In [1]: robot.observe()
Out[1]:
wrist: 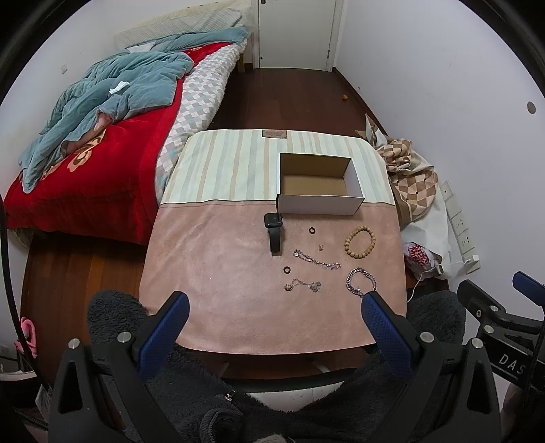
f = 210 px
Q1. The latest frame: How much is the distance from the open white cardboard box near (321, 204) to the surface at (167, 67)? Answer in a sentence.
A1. The open white cardboard box near (321, 204) and the surface at (167, 67) are 0.920 meters apart.

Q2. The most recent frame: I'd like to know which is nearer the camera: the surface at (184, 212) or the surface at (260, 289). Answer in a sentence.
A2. Between the surface at (184, 212) and the surface at (260, 289), the lens is nearest to the surface at (260, 289).

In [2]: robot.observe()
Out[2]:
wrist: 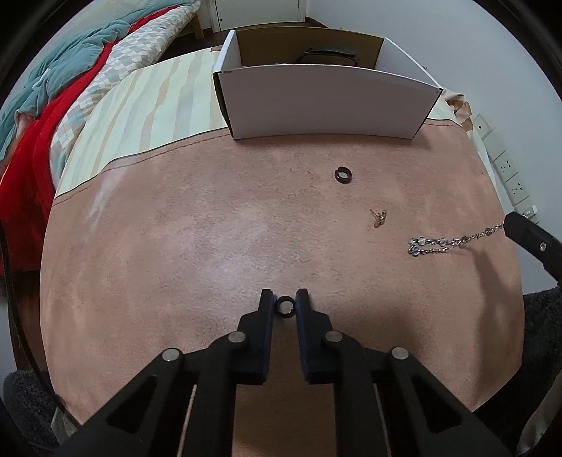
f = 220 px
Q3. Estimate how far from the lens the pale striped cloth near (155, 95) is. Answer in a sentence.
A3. The pale striped cloth near (155, 95) appears at a camera distance of 0.210 meters.

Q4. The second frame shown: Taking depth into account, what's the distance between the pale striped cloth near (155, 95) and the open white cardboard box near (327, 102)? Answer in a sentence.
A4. The 3D distance between the pale striped cloth near (155, 95) and the open white cardboard box near (327, 102) comes to 0.242 meters.

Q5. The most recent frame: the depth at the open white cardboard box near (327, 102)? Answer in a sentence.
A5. Relative to the camera, the open white cardboard box near (327, 102) sits at a depth of 0.139 meters.

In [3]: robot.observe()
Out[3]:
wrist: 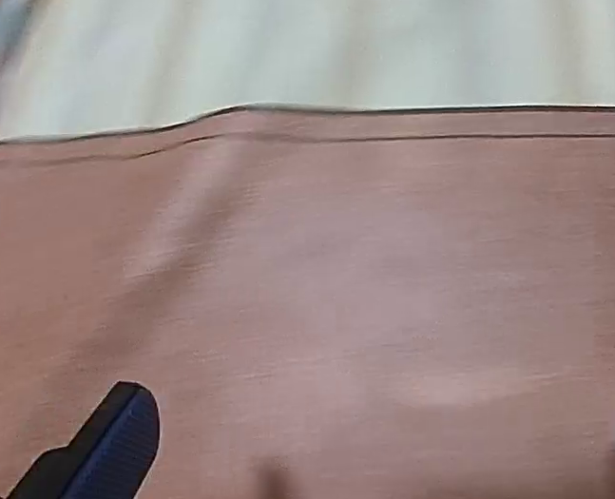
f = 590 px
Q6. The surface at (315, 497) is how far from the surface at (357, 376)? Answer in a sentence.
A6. A straight line from the surface at (357, 376) to the surface at (315, 497) would be 0.038 meters long.

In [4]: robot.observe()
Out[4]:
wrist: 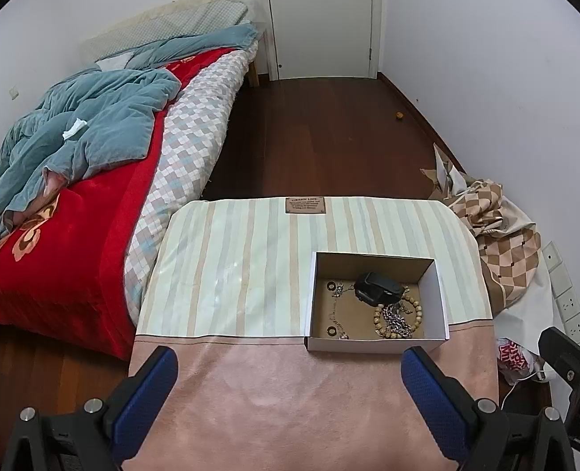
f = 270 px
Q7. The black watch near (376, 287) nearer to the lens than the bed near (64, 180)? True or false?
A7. true

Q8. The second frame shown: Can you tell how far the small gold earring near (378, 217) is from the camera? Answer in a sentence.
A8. The small gold earring near (378, 217) sits 0.148 meters from the camera.

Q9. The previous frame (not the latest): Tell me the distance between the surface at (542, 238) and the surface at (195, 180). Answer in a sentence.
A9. The surface at (195, 180) lies at a distance from the surface at (542, 238) of about 0.119 meters.

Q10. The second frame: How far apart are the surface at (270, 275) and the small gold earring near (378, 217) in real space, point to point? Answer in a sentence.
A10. The distance of the surface at (270, 275) from the small gold earring near (378, 217) is about 0.089 meters.

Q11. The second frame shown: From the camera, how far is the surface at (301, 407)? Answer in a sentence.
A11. Seen from the camera, the surface at (301, 407) lies at a depth of 0.107 meters.

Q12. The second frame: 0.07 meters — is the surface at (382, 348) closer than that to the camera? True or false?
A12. false

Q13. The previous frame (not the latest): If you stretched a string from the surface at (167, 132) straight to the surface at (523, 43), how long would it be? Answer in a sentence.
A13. A string stretched from the surface at (167, 132) to the surface at (523, 43) would measure 0.137 meters.

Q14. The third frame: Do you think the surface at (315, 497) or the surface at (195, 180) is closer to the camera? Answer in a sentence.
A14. Looking at the surface at (315, 497) and the surface at (195, 180), the camera sits closer to the surface at (315, 497).

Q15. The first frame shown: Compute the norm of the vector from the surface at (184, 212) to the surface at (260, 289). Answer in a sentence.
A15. The direct distance between the surface at (184, 212) and the surface at (260, 289) works out to 0.248 meters.

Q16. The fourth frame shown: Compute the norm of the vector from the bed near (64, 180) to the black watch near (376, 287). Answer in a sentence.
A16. Measured point to point, the bed near (64, 180) and the black watch near (376, 287) are 0.837 meters apart.

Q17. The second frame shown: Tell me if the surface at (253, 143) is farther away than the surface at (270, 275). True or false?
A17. true

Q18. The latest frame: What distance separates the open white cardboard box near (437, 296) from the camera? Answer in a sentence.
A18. From where the picture was taken, the open white cardboard box near (437, 296) is about 0.325 meters away.

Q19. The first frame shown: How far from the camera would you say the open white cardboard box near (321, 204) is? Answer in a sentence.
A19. The camera is separated from the open white cardboard box near (321, 204) by 0.427 meters.

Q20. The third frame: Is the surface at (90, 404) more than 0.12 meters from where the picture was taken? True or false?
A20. true

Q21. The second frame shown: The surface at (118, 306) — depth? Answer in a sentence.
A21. The z-distance from the camera to the surface at (118, 306) is 0.126 meters.

